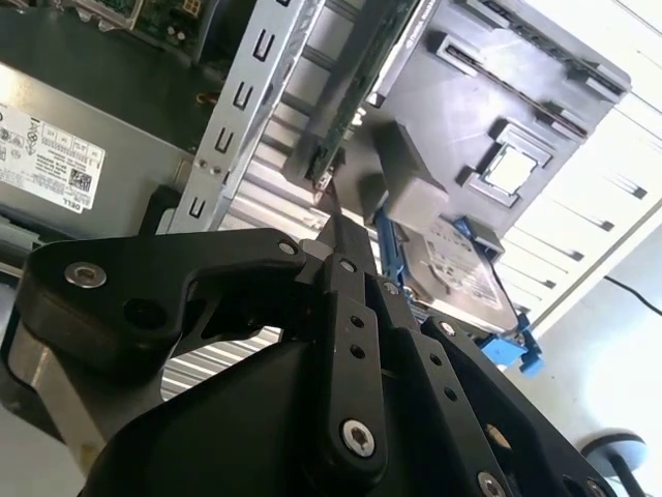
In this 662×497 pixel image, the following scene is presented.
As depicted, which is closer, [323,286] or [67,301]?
[67,301]

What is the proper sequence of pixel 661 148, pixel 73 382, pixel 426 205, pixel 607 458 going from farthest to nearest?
pixel 607 458 → pixel 661 148 → pixel 426 205 → pixel 73 382

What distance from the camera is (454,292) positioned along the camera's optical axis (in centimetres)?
27.6

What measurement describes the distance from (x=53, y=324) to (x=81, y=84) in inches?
7.17

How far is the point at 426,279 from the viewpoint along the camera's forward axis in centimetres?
27.2

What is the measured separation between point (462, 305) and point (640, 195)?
24.9 cm

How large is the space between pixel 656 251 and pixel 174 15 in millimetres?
1263

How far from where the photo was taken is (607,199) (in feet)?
1.254

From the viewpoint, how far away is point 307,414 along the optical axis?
6.9 cm

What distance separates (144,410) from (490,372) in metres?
0.080

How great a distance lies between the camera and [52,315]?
2.55 inches

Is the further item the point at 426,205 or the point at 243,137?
the point at 426,205

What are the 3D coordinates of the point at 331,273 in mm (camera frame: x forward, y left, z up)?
(110, 0, -7)

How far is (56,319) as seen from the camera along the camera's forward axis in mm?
65

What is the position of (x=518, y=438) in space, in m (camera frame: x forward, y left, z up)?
(0.087, -0.040, -0.041)

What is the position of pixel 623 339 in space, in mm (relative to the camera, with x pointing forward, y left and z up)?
(1485, -1075, -334)

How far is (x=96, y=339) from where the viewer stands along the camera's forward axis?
0.209ft

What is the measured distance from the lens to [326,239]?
0.148 m

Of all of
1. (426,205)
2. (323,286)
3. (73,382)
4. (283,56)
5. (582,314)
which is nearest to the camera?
(73,382)

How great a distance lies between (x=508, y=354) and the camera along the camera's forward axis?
26.7 centimetres

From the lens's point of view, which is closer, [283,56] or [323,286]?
[323,286]

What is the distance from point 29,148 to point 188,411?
0.668 feet

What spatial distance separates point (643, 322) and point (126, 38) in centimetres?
176.3
